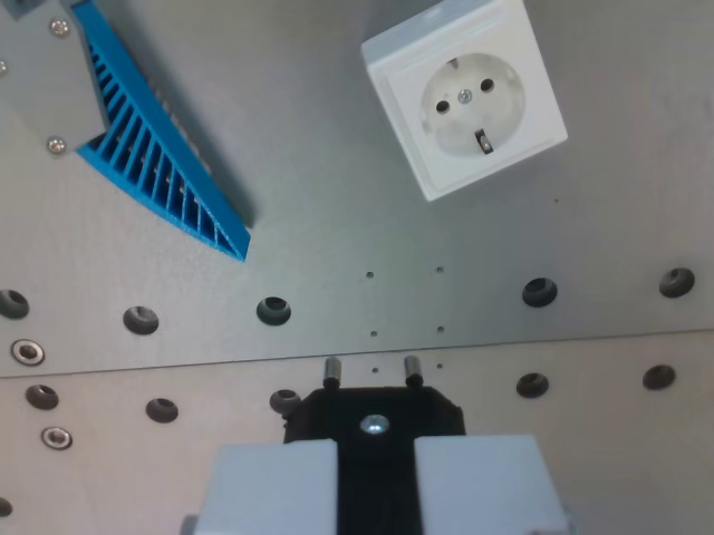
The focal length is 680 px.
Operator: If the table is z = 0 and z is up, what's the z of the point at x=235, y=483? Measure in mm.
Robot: 233 mm
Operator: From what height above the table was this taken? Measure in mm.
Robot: 309 mm
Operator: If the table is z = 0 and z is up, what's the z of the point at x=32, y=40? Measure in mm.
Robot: 39 mm
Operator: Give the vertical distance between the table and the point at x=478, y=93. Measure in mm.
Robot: 33 mm
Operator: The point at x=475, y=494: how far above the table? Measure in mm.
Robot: 237 mm
